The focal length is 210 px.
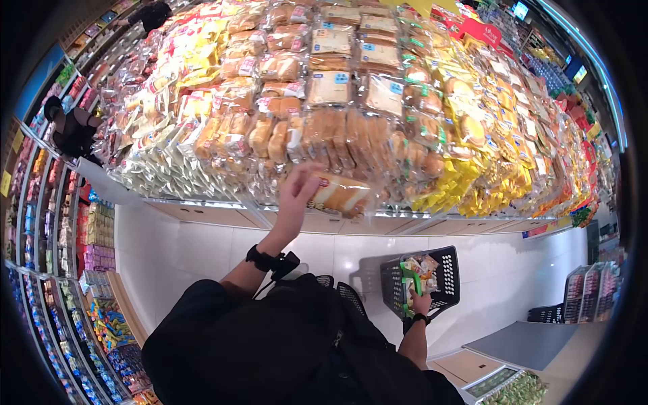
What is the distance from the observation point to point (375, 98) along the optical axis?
1.612ft

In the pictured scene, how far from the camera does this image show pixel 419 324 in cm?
51.1

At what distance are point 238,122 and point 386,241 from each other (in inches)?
53.07

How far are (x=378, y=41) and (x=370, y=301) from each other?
1485mm

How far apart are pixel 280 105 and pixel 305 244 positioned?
1083mm

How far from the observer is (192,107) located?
52.6 cm

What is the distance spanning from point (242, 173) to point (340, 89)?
0.364 m

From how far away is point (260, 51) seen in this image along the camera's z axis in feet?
1.714

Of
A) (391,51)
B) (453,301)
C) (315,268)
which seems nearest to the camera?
(391,51)

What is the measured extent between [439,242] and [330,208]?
159.9 centimetres

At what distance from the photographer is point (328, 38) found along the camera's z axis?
499mm

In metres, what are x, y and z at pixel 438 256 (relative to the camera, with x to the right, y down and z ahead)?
(0.790, 0.364, 1.155)

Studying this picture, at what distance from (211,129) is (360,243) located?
4.160 feet

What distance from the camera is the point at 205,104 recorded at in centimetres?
52.6

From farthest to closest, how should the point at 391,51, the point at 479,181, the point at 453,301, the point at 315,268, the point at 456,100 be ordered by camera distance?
1. the point at 315,268
2. the point at 453,301
3. the point at 479,181
4. the point at 391,51
5. the point at 456,100

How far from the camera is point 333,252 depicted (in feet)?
4.783

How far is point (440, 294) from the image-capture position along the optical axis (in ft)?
3.503

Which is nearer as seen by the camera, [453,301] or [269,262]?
[269,262]

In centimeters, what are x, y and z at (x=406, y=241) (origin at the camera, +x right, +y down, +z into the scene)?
(70.7, 32.5, 150.5)

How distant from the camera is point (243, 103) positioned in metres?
0.515

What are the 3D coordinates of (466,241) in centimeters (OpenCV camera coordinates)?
(141.8, 38.9, 156.5)

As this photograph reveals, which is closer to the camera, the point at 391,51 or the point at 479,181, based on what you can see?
the point at 391,51

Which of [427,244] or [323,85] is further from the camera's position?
[427,244]
